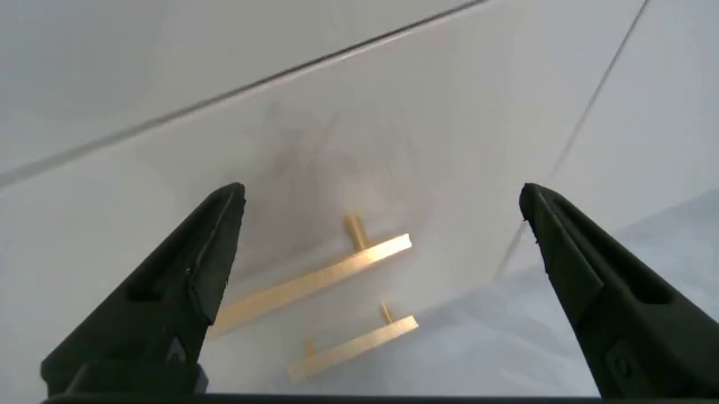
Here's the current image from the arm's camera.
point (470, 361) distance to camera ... 21.3 inches
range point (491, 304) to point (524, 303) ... 1.9 inches
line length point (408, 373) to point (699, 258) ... 18.4 inches
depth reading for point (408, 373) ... 21.6 inches
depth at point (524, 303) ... 22.1 inches
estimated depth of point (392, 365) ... 21.9 inches
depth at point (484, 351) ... 21.4 inches
